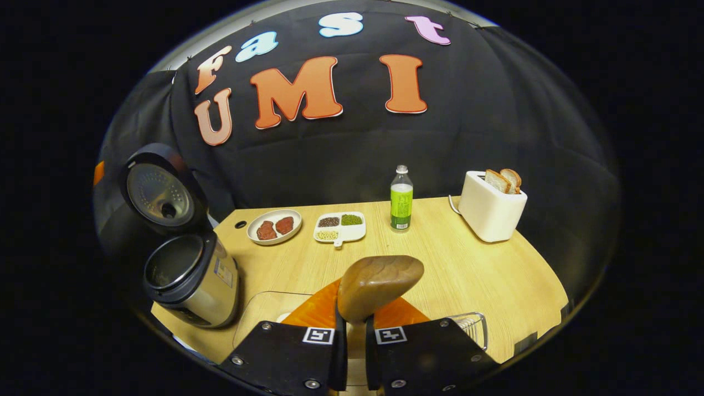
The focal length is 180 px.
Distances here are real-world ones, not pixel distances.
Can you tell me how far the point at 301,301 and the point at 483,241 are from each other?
1.615ft

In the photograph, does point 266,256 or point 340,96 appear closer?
point 266,256

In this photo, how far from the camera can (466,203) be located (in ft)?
1.59

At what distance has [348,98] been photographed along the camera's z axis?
55.5 centimetres

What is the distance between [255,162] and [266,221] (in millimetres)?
311

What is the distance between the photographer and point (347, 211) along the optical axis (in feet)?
2.04

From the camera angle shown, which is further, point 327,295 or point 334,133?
point 334,133

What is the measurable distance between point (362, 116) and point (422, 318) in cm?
66.2

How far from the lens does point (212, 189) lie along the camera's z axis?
78.2 centimetres

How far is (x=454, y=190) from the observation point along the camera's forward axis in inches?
27.55

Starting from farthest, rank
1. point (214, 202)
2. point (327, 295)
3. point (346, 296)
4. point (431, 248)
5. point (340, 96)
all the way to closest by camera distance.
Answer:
point (214, 202) → point (340, 96) → point (431, 248) → point (327, 295) → point (346, 296)

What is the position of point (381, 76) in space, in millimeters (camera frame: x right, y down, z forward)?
(108, -514, 506)

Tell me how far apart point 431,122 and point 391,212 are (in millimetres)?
431

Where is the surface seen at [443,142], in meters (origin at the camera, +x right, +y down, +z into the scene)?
(0.362, -0.252, 0.610)

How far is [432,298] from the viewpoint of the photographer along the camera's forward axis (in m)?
0.27

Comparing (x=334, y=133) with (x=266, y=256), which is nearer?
(x=266, y=256)

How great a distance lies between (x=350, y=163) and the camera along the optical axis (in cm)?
68.0

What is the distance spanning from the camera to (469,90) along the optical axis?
485 mm

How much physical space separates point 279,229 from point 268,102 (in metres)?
0.56

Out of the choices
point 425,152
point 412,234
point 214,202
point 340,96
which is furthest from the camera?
point 214,202

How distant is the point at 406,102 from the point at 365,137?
0.737 ft

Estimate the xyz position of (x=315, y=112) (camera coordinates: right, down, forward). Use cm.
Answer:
(-13.5, -36.2, 58.0)

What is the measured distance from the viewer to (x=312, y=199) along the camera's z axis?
768 millimetres
